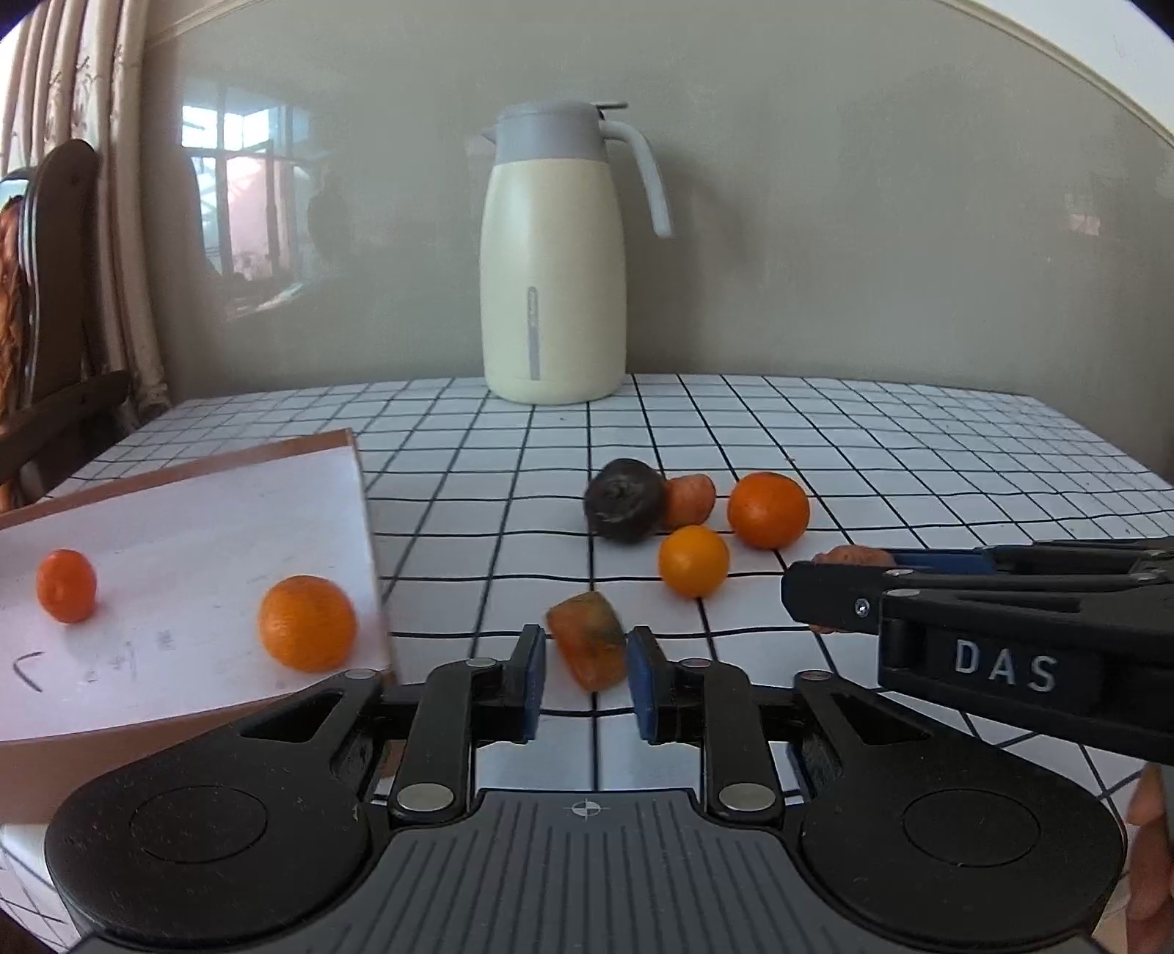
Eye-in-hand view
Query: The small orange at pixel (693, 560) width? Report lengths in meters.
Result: 0.032 meters.
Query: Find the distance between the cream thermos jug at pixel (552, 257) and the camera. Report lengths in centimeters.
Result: 41.6 centimeters.
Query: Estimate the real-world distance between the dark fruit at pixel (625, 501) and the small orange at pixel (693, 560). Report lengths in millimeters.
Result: 56 millimeters.
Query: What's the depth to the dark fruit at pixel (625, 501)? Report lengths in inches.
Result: 10.6 inches.
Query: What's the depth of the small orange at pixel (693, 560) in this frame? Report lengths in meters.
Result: 0.226 meters.
